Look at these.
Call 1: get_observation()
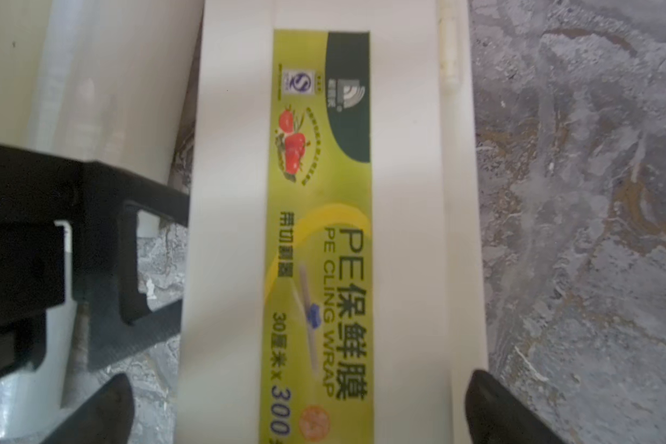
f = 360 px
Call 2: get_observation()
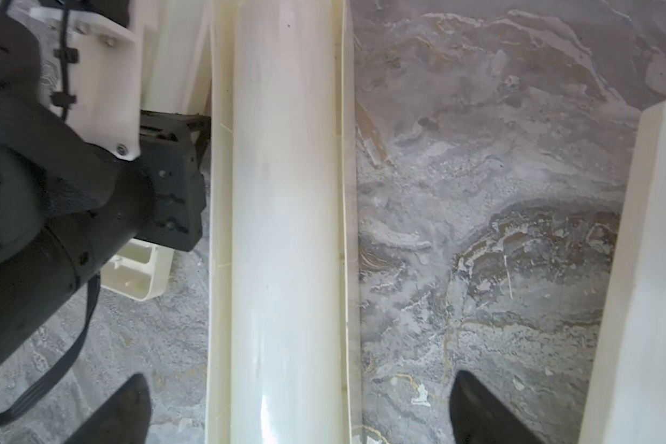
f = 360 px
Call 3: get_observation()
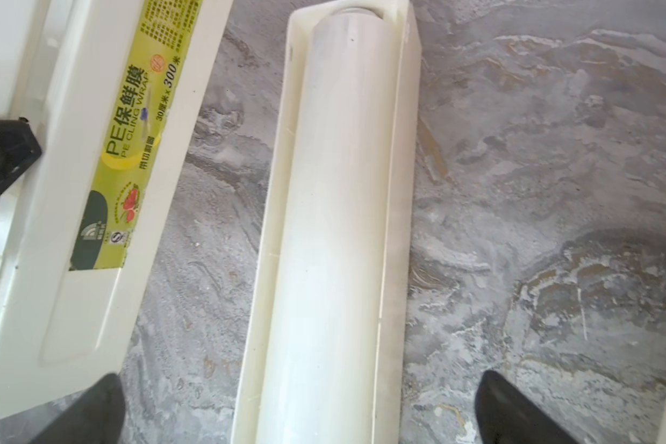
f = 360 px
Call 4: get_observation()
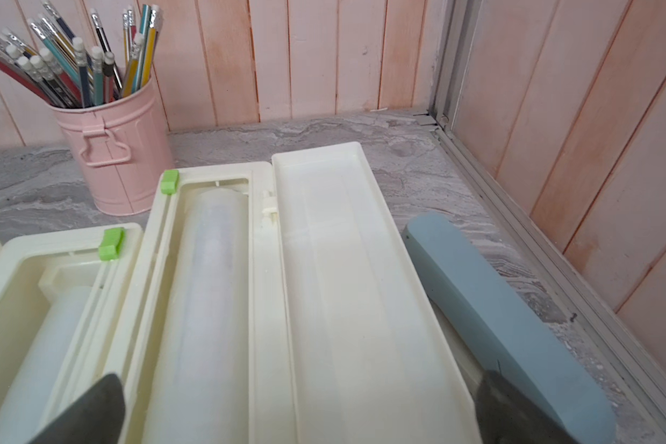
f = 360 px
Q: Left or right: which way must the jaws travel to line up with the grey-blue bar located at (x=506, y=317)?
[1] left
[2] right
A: [2]
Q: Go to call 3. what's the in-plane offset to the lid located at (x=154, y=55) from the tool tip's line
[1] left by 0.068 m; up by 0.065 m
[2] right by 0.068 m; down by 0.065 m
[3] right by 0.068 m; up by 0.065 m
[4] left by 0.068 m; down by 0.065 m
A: [1]
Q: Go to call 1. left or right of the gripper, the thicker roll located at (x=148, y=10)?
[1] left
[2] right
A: [1]
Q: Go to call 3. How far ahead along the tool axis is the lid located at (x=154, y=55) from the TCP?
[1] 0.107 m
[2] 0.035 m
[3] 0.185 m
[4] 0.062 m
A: [1]
